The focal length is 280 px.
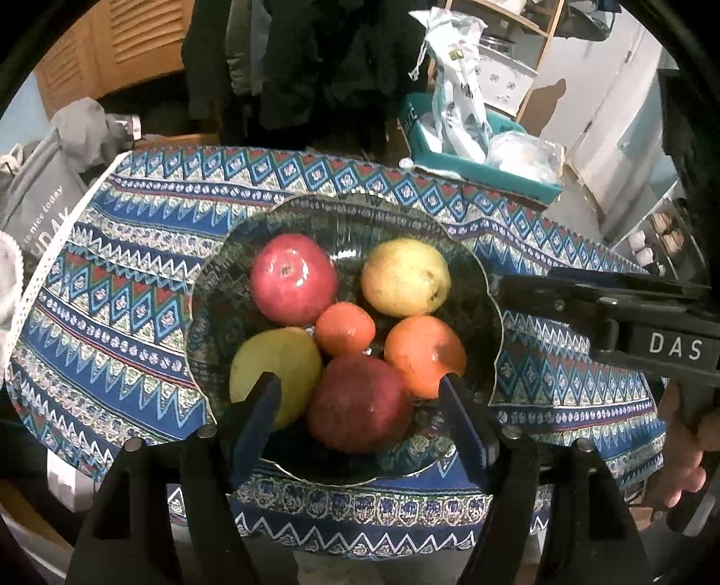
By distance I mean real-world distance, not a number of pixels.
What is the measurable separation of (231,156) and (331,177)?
140mm

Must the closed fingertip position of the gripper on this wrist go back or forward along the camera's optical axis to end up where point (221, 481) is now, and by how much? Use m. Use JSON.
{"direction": "back", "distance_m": 0.076}

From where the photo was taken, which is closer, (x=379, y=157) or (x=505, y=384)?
(x=505, y=384)

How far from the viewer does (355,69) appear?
0.410 meters

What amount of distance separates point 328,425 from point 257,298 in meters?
0.106

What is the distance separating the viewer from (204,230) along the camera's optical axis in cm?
26.6

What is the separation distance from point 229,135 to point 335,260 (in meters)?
0.614

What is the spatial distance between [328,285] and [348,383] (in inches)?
3.34

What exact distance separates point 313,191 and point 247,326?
173 mm

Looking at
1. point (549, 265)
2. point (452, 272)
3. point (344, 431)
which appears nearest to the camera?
point (344, 431)

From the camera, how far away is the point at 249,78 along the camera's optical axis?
1.176ft

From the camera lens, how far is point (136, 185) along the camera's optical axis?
267 millimetres

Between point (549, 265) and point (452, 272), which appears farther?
point (549, 265)

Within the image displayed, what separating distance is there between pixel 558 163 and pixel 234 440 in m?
0.649

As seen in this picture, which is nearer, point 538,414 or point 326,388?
point 326,388

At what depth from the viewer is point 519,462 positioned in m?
0.057

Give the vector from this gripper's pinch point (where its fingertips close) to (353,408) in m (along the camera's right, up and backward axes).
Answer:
(-0.003, -0.024, -0.015)

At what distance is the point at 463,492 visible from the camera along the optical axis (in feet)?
0.558

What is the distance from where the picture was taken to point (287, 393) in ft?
0.514

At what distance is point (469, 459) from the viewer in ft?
0.244

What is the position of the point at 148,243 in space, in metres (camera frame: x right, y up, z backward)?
(-0.242, 0.070, -0.246)

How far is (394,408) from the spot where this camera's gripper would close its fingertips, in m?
0.039

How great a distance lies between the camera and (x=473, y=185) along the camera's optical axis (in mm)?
452

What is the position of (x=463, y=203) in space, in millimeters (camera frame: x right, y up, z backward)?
(134, 127, -318)

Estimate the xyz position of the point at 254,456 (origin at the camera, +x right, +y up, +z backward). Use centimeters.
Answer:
(-3.5, -5.1, -7.8)

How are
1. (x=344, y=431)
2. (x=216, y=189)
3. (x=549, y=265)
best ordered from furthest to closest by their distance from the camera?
1. (x=549, y=265)
2. (x=216, y=189)
3. (x=344, y=431)

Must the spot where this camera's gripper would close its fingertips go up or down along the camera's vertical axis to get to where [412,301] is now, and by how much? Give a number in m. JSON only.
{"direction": "up", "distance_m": 0.036}
